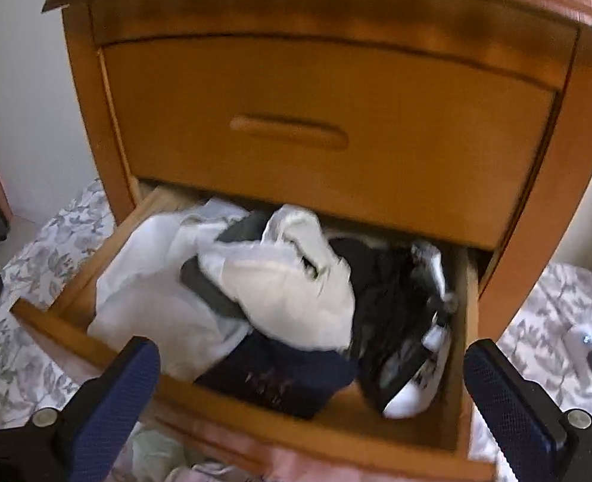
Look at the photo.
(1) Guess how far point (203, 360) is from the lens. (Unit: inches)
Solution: Looking through the camera, point (203, 360) is about 11.6 inches away.
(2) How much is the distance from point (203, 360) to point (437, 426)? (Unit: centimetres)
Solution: Point (203, 360) and point (437, 426) are 20.4 centimetres apart.
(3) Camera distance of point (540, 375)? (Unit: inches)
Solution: From the viewpoint of this photo, point (540, 375) is 17.6 inches away.
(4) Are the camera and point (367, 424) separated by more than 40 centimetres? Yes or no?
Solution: no
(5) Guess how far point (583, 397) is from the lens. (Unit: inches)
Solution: Measured from the camera, point (583, 397) is 15.9 inches away.
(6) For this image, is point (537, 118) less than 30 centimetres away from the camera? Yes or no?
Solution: yes
